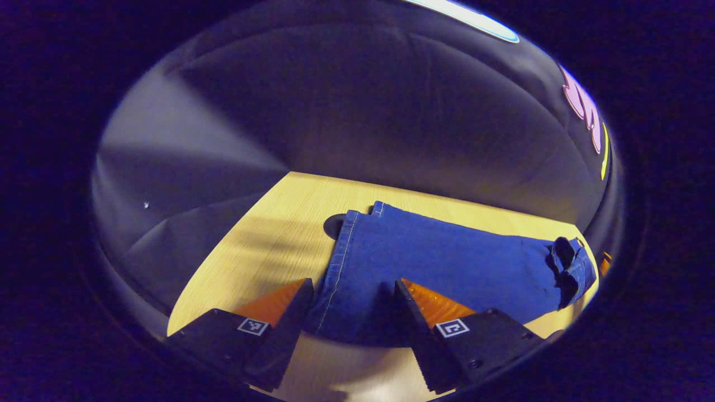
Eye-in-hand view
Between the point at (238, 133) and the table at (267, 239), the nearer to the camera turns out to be the table at (267, 239).
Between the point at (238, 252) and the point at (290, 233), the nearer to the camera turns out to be the point at (238, 252).
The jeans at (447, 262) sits 18.8 cm from the camera.
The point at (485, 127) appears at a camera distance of 18.9 cm.
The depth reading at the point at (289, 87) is 17.5 cm.
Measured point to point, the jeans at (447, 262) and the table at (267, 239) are 22.0 cm apart.
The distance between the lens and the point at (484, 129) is 19.1 cm.
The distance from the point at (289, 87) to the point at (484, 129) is 28.2 cm.
